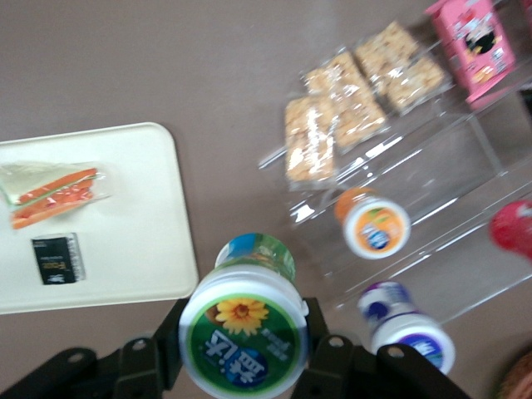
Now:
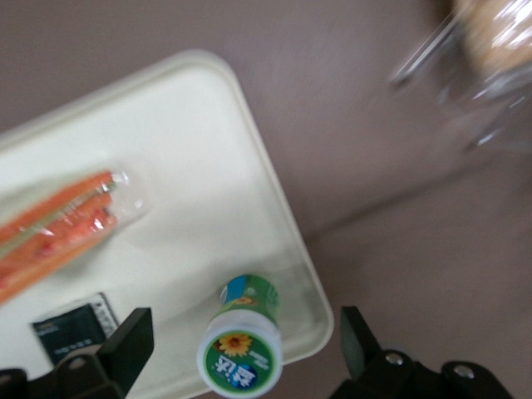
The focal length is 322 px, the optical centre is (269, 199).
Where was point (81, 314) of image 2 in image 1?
[60, 241]
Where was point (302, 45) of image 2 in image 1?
[214, 131]
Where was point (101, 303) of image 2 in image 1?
[72, 239]
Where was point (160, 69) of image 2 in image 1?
[136, 122]
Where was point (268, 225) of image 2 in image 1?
[175, 221]
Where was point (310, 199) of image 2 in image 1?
[201, 213]
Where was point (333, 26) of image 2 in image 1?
[233, 126]
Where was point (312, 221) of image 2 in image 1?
[200, 225]
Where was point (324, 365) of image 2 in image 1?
hidden
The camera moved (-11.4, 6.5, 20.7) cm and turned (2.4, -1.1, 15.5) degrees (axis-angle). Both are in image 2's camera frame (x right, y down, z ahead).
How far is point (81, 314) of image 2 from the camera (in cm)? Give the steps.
Match in image 1: (60, 241)
Lens distortion: small
With the camera's turn undone = (60, 241) rotated by (-2.4, 1.1, -15.5) degrees = (87, 308)
Shift in x = 87 - 81 = 6 px, too small to triangulate
Estimated depth: about 26.3 cm
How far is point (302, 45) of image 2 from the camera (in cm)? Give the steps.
Match in image 1: (214, 131)
Lens distortion: small
With the camera's turn undone = (214, 131) rotated by (-2.4, 1.1, -15.5) degrees = (206, 161)
Shift in y = 161 - 45 = 116 px
Pixels from centre = 161 - 199 = -38 px
Depth = (focal length * move down - pixels from centre * move ahead) / shift = (322 * 6.5 - (-38) * 20.7) / 116 = (2093 - (-786.6)) / 116 = 2879.6 / 116 = 24.8 cm
